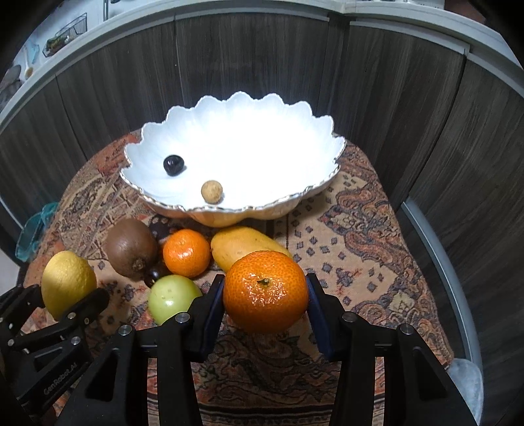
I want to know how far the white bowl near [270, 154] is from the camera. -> 11.6 inches
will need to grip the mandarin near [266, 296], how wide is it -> 1.7 inches
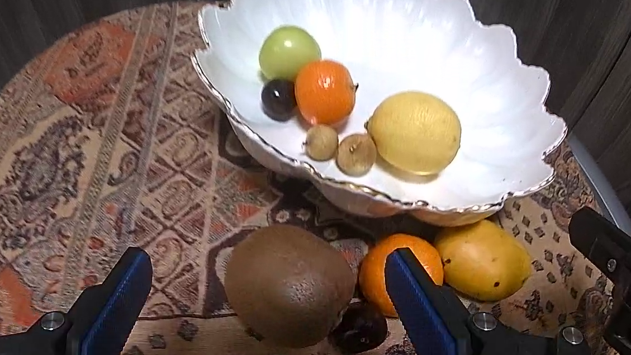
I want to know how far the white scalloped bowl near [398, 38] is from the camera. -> 12.3 inches
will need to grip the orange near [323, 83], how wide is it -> 1.6 inches
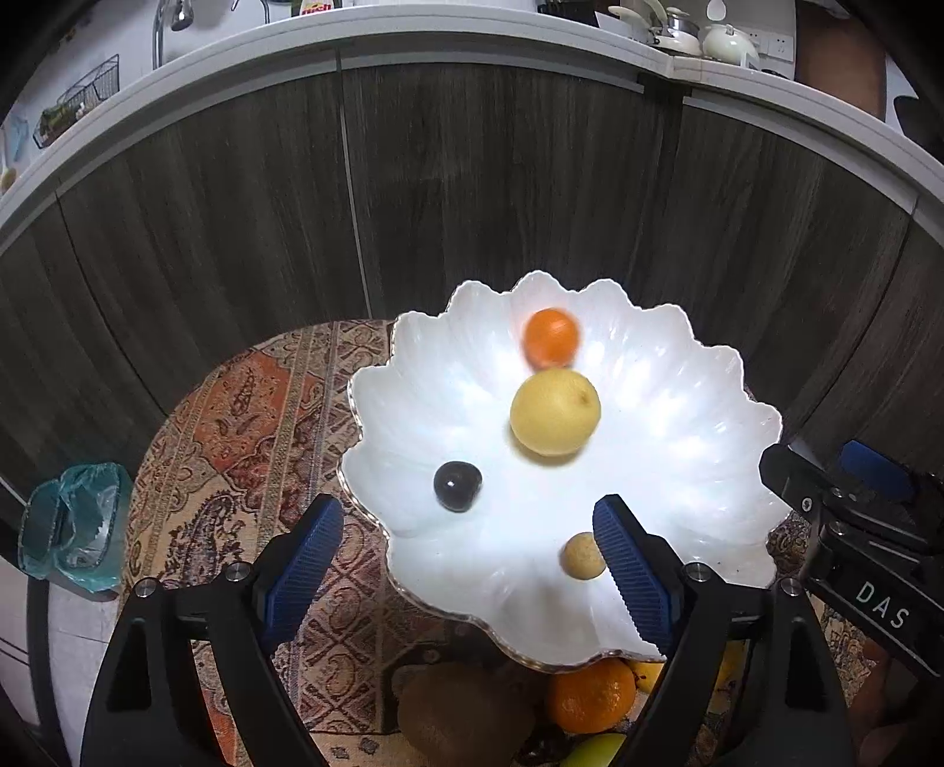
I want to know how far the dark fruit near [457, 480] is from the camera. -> 8.0 inches
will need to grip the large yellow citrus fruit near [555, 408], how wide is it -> 2.1 inches
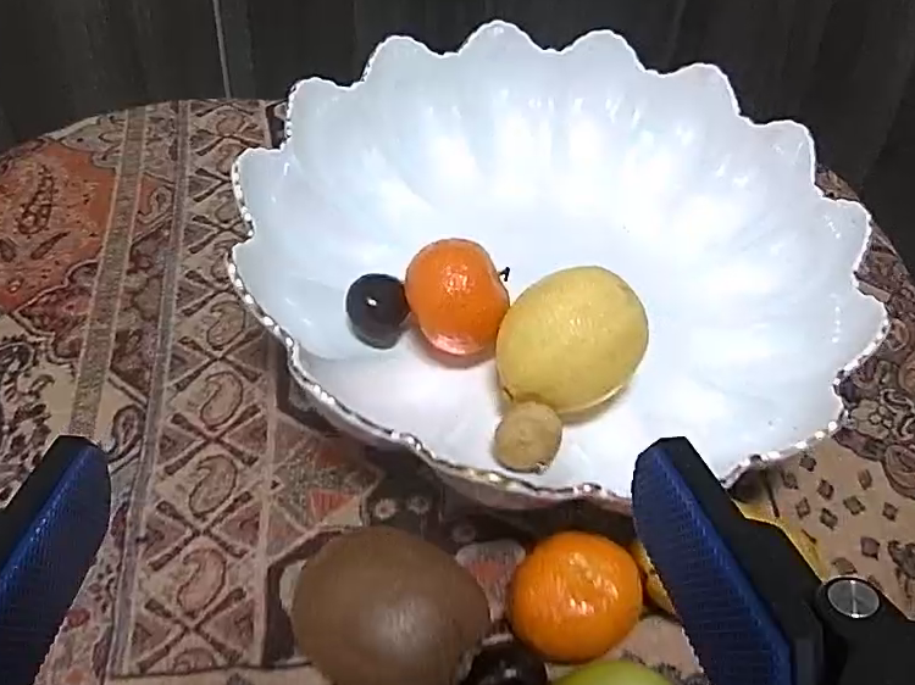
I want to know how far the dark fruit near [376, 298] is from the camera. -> 12.3 inches
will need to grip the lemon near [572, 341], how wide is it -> 2.4 inches
